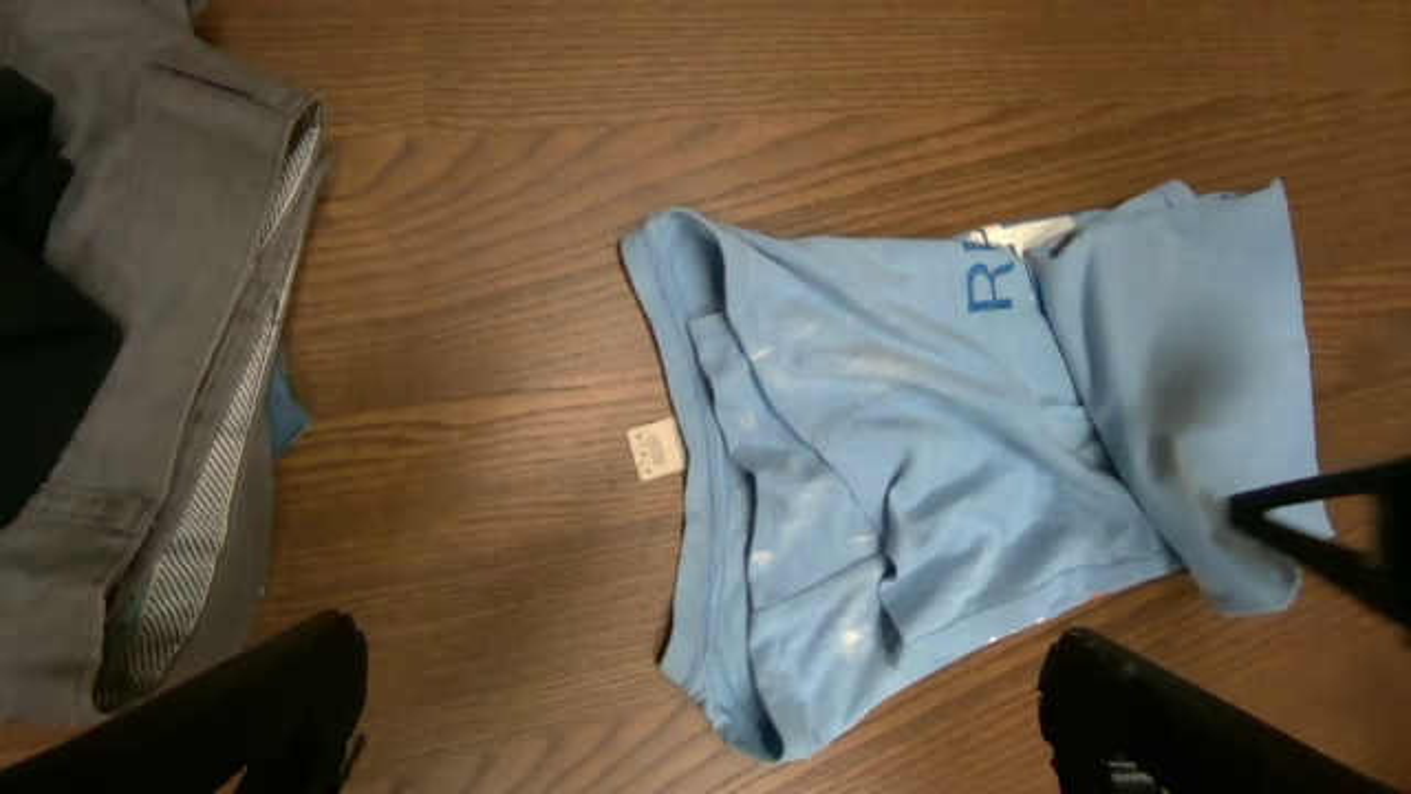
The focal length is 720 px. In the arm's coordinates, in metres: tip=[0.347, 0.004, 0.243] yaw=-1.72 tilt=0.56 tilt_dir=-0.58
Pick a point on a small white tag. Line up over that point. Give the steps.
Small white tag: at (653, 440)
Going straight down, the gripper lands at: (568, 493)
Gap right in the image ≈ 0.041 m
Gap up in the image ≈ 0.025 m
Image right, in the arm's axes = (cos(yaw), sin(yaw)) = (cos(-1.72), sin(-1.72)) = (-0.149, -0.989)
Image up, in the arm's axes = (-sin(yaw), cos(yaw)) = (0.989, -0.149)
Move = gap right × image right + gap up × image up = 0.041 × (-0.149, -0.989) + 0.025 × (0.989, -0.149) = (0.019, -0.044) m
Goal = tip + move = (0.347, 0.004) + (0.019, -0.044) = (0.366, -0.040) m
Length of the move = √(0.019² + (-0.044)²) = 0.048 m
Already lined up (within 0.02 m)? 0.048 ≥ 0.02, so no
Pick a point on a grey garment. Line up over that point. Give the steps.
Grey garment: at (179, 129)
Going straight down, the gripper lands at: (568, 493)
Gap right in the image ≈ -0.136 m
Gap up in the image ≈ 0.128 m
Image right, in the arm's axes = (cos(yaw), sin(yaw)) = (cos(-1.72), sin(-1.72)) = (-0.149, -0.989)
Image up, in the arm's axes = (-sin(yaw), cos(yaw)) = (0.989, -0.149)
Move = gap right × image right + gap up × image up = -0.136 × (-0.149, -0.989) + 0.128 × (0.989, -0.149) = (0.147, 0.115) m
Goal = tip + move = (0.347, 0.004) + (0.147, 0.115) = (0.494, 0.119) m
Length of the move = √(0.147² + 0.115²) = 0.187 m
Already lined up (within 0.02 m)? 0.187 ≥ 0.02, so no
